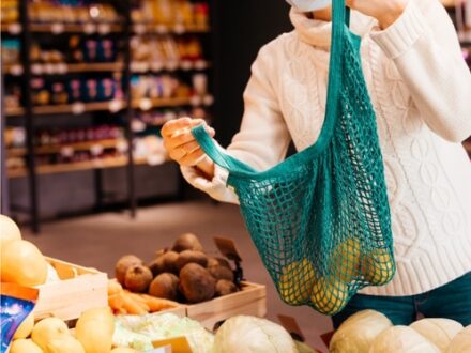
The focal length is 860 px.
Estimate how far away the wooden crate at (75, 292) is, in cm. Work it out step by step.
Opposite edges: (37, 288), (107, 288)
Actual size ≈ 15.7 cm
Apparent size = 107 − 37 = 70 px
Depth = focal length × actual size / apparent size = 860 × 15.7 / 70 = 192.9 cm
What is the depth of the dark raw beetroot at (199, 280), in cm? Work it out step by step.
Opposite edges: (194, 262), (194, 303)
Actual size ≈ 11.6 cm
Apparent size = 303 − 262 = 41 px
Depth = focal length × actual size / apparent size = 860 × 11.6 / 41 = 243.3 cm
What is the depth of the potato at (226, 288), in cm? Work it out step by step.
Opposite edges: (215, 288), (238, 288)
Actual size ≈ 6.9 cm
Apparent size = 238 − 215 = 23 px
Depth = focal length × actual size / apparent size = 860 × 6.9 / 23 = 258.0 cm
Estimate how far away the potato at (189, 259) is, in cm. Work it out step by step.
Opposite edges: (175, 263), (207, 259)
Actual size ≈ 10.0 cm
Apparent size = √((207 − 175)² + (263 − 259)²) = 32 px
Depth = focal length × actual size / apparent size = 860 × 10.0 / 32 = 268.8 cm
